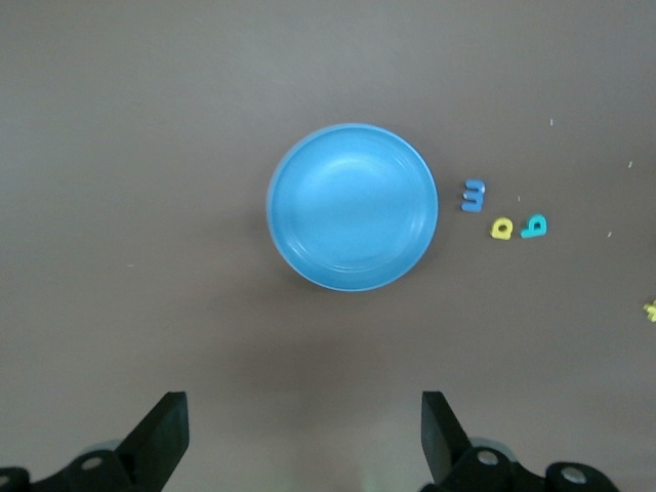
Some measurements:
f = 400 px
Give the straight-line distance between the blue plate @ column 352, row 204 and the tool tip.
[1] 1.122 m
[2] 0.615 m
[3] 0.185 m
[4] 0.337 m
4
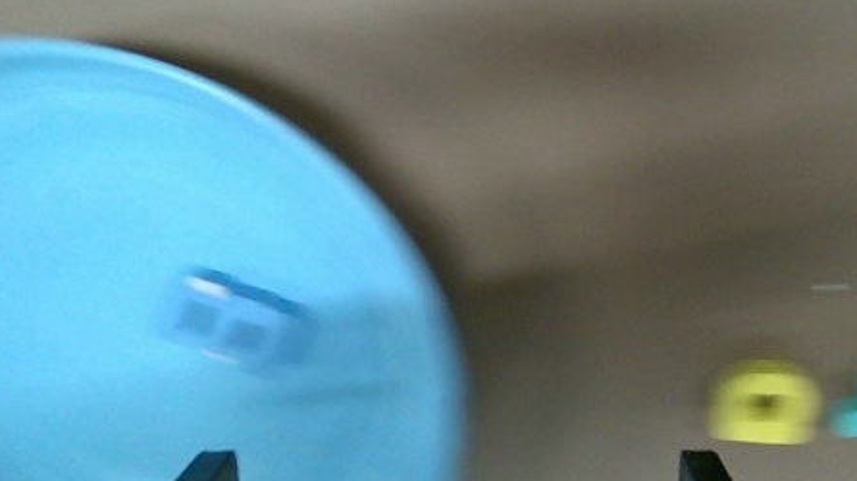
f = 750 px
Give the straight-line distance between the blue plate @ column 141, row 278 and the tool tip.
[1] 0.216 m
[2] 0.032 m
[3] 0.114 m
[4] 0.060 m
3
